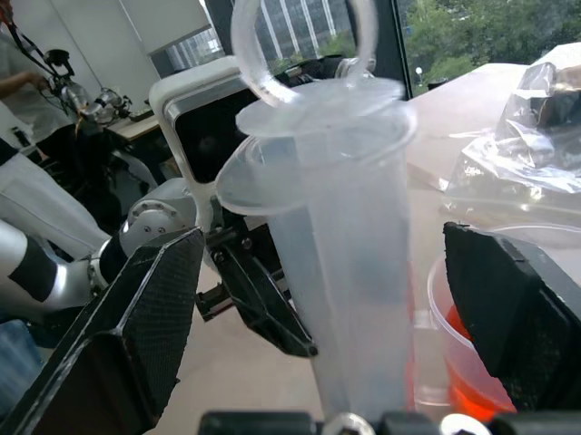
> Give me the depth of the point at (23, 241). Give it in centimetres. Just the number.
30.2
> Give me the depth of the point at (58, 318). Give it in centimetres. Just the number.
31.9
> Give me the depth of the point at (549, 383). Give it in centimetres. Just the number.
6.2
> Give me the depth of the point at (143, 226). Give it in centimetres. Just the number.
27.6
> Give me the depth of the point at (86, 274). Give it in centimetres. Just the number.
32.4
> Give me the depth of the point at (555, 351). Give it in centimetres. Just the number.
6.1
